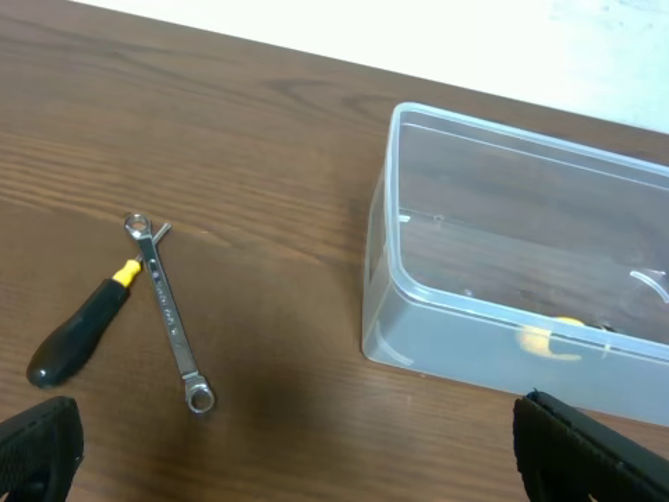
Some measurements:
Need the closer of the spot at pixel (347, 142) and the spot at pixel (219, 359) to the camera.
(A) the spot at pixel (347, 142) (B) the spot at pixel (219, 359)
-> (B) the spot at pixel (219, 359)
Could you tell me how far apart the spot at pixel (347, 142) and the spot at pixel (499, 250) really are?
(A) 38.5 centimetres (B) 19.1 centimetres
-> (B) 19.1 centimetres
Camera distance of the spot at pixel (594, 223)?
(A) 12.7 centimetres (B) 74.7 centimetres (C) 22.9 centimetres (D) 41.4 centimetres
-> (D) 41.4 centimetres
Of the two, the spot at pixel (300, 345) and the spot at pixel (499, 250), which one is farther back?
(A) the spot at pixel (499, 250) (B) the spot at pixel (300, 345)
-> (A) the spot at pixel (499, 250)
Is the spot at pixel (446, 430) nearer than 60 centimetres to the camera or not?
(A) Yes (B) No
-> (A) Yes
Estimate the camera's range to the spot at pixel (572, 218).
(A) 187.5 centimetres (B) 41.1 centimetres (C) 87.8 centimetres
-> (B) 41.1 centimetres
